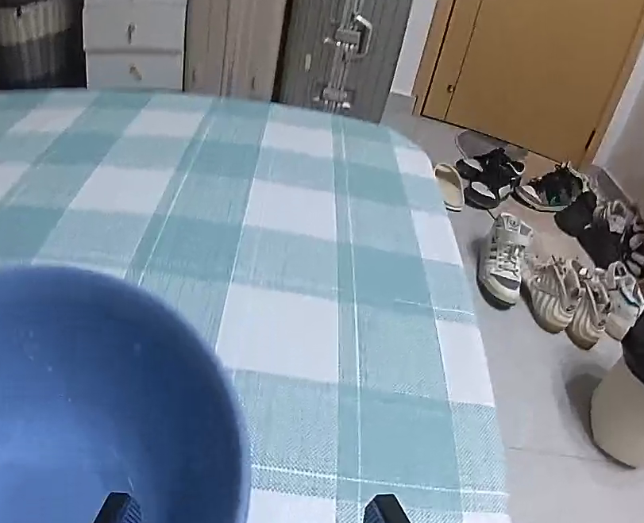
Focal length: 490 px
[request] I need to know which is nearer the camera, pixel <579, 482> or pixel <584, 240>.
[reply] Looks like pixel <579, 482>.
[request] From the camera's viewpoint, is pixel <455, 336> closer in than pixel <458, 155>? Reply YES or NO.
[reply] YES
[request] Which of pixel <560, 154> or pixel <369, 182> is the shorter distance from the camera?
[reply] Pixel <369, 182>, I think.
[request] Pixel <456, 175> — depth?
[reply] Around 1.51m.
